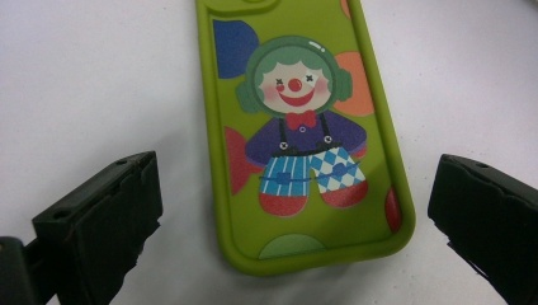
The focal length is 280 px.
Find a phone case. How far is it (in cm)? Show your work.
Pixel: (315, 210)
Edges: (208, 140), (390, 122)
Span in the image = sqrt((390 - 208)^2 + (140 - 122)^2) = 183 px
Actual span: about 7.4 cm
Distance = focal length * actual span / span in the image = 280 * 7.4 / 183 = 11.3 cm
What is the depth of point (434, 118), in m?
0.125
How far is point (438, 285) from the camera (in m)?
0.109
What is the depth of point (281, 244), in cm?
10.2
